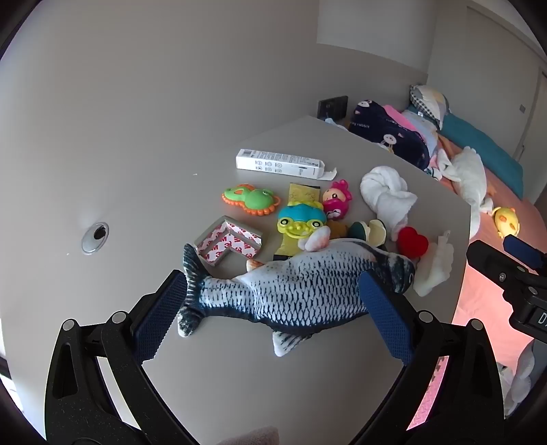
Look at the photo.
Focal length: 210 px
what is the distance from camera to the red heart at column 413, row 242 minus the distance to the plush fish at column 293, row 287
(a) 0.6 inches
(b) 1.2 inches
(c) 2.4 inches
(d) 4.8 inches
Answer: c
